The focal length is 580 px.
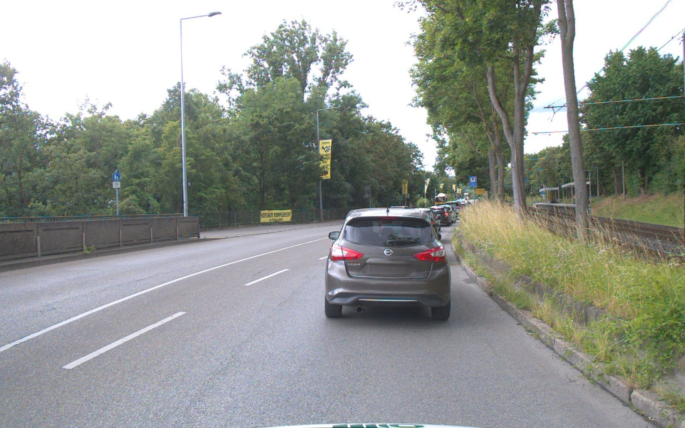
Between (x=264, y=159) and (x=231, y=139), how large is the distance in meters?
4.31

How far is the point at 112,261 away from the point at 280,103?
43912mm

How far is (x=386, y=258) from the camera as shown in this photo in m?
7.60

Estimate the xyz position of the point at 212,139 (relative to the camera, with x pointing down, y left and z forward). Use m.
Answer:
(-4.96, 10.00, 42.51)

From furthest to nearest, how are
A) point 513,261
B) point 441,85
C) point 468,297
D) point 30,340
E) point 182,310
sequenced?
1. point 441,85
2. point 513,261
3. point 468,297
4. point 182,310
5. point 30,340

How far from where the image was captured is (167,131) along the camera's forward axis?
3808 cm

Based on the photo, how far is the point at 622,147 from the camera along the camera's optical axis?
166 feet

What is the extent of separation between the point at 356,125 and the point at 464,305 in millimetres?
66332

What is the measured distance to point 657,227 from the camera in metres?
31.1

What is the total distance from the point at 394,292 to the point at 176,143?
33.5 metres

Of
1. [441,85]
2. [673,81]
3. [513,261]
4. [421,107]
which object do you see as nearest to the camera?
[513,261]

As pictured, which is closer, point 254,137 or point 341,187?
point 254,137

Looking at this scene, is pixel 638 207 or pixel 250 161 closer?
pixel 638 207

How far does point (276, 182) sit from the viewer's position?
51.9 meters

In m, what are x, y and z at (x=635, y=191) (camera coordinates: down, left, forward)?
(-1.70, -26.54, 53.24)

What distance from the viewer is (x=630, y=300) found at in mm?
5756

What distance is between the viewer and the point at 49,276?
41.3 ft

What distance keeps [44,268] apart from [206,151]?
26.6 meters

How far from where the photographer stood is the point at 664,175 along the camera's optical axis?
45839mm

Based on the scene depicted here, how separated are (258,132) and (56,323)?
149 ft

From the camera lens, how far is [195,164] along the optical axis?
130ft

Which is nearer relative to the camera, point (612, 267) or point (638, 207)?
point (612, 267)

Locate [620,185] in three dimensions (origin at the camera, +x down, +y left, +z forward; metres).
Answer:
(-2.57, -29.49, 62.37)
